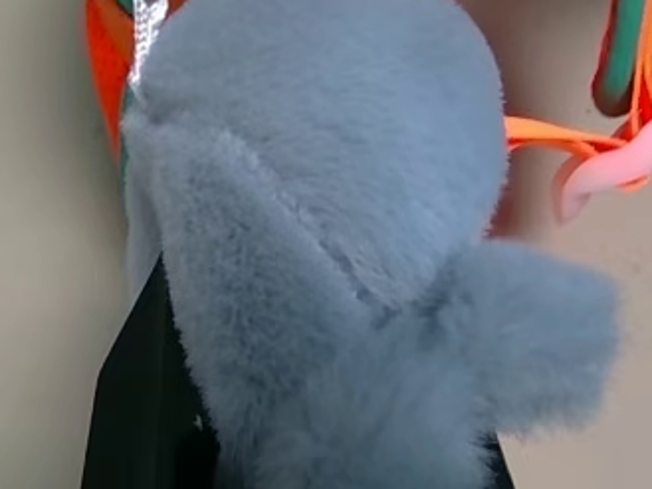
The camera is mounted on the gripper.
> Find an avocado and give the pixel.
No avocado in view, so I can't say.
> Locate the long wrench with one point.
I don't see the long wrench anywhere in the frame.
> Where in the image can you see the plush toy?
column 341, row 244
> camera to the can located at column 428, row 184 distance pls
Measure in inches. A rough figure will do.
This photo doesn't show any can.
